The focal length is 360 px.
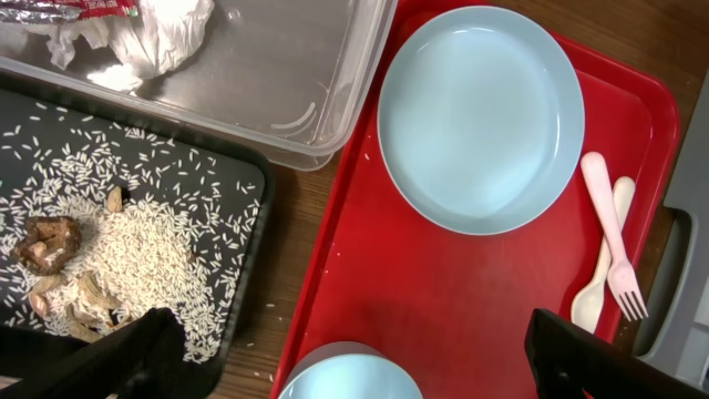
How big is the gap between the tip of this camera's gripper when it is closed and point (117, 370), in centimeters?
5.3

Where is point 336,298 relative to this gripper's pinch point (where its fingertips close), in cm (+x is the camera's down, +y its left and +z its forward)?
(4.8, 1.6, 20.6)

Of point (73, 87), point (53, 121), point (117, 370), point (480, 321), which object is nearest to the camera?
point (117, 370)

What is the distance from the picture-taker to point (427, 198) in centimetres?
30.5

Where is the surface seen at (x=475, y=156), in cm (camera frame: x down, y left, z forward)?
(-3.8, -10.4, 31.4)

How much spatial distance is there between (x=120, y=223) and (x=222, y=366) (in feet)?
0.422

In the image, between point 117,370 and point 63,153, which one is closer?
point 117,370

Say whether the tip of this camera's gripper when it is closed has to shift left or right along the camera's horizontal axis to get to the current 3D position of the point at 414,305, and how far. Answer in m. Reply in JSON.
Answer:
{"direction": "right", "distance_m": 0.052}

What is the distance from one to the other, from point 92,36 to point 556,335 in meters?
0.302

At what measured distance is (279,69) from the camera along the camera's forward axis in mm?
279

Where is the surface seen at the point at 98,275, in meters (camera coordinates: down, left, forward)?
(0.055, 0.190, 0.262)

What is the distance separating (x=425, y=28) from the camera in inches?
11.10

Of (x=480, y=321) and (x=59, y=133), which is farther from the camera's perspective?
(x=480, y=321)

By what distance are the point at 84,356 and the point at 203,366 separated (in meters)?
0.246

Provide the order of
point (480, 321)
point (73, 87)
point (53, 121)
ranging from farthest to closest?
1. point (480, 321)
2. point (53, 121)
3. point (73, 87)

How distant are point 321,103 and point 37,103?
20.1 centimetres

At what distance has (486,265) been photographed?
0.325 m

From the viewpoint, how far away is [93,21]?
231mm

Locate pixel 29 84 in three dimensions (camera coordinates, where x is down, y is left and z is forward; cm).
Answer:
(-7.8, 21.9, 23.8)

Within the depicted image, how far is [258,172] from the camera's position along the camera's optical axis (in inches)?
11.11

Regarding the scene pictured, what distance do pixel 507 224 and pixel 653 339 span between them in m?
0.197

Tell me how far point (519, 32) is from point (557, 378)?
0.985 ft

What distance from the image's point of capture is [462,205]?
0.314 meters

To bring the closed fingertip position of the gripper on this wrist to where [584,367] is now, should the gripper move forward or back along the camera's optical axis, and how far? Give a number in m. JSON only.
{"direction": "back", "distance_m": 0.024}

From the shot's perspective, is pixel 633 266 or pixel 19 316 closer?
pixel 19 316

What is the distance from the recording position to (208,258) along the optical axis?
0.280 m

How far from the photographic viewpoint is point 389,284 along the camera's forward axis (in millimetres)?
309
